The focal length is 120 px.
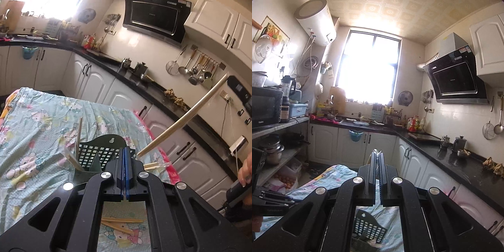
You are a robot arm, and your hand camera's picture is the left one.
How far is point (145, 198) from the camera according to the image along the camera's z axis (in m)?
0.069

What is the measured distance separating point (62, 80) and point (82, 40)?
2.584ft

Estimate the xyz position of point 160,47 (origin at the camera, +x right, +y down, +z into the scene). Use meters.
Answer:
(0.412, -0.920, 1.141)

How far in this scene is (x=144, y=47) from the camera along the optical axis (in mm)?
1247

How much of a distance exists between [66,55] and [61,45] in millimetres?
162

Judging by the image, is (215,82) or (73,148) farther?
(215,82)

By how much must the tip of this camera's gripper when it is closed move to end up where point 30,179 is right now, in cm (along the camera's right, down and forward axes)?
(-24.7, 11.1, 8.4)

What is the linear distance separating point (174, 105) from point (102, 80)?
66.6 centimetres

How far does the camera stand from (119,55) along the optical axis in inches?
57.32

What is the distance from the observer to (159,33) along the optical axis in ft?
3.320

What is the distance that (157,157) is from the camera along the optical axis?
1.839 feet

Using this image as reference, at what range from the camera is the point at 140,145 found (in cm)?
58.2

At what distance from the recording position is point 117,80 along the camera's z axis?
0.922m

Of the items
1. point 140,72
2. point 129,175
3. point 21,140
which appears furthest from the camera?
point 140,72

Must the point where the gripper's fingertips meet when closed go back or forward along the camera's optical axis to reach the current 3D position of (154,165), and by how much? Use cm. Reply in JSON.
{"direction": "forward", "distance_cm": 12.4}

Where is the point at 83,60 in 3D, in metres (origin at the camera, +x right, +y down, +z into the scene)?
(-0.467, -0.710, 1.107)

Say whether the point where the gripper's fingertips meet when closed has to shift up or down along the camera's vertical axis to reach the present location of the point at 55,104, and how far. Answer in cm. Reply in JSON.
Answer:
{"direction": "up", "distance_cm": 13.3}

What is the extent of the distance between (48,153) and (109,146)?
19.7 centimetres

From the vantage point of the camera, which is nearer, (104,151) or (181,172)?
(104,151)

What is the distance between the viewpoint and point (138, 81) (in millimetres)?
968

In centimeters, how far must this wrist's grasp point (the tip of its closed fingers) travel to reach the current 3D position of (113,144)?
17.7

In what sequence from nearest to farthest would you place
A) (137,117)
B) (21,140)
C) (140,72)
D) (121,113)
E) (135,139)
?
(21,140) < (135,139) < (121,113) < (137,117) < (140,72)

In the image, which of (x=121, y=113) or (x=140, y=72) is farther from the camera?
(x=140, y=72)

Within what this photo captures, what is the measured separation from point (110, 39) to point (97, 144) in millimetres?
1819

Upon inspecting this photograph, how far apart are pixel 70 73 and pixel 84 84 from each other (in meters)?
0.342

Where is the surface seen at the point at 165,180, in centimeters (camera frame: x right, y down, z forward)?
(17.5, 24.0, 46.7)

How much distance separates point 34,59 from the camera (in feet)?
2.825
